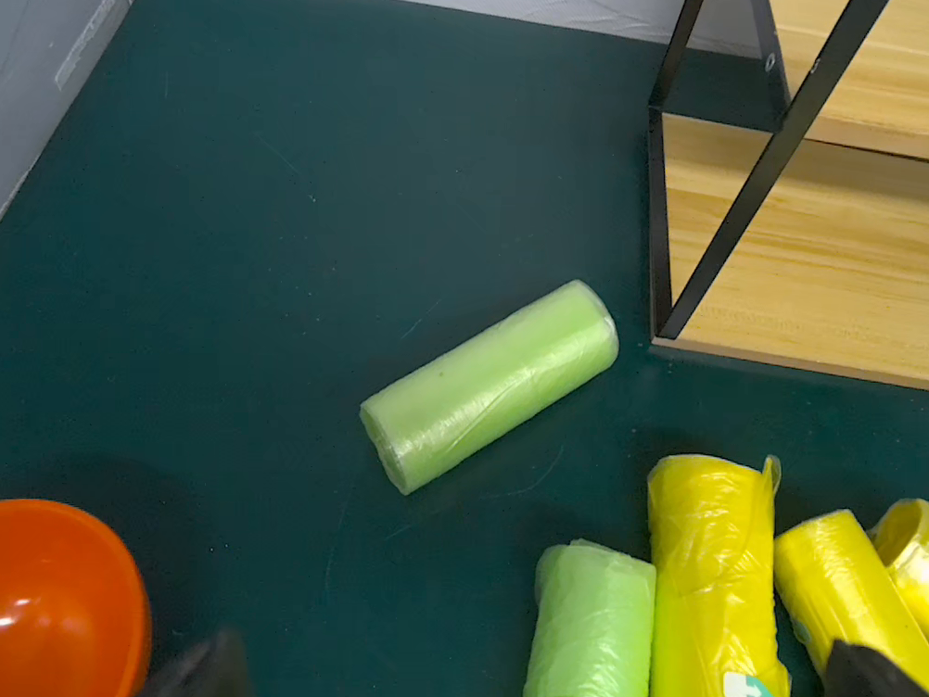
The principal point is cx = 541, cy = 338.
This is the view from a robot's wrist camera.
Position of the light green roll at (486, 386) w.r.t. the fingertips, camera axes x right, y forward, z up, in cm.
=> [-2.6, 21.7, 2.4]
